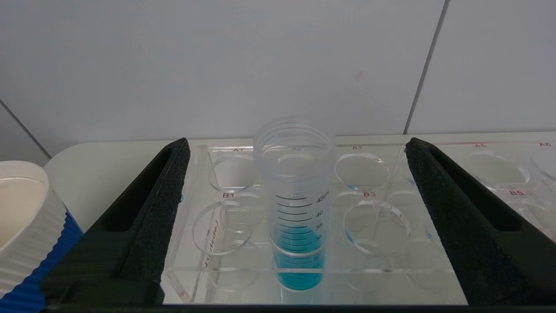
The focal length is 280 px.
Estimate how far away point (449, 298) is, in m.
0.17
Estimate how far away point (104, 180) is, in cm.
27.0
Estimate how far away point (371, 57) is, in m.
0.23
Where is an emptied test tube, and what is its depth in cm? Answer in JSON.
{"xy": [298, 191], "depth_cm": 9.8}
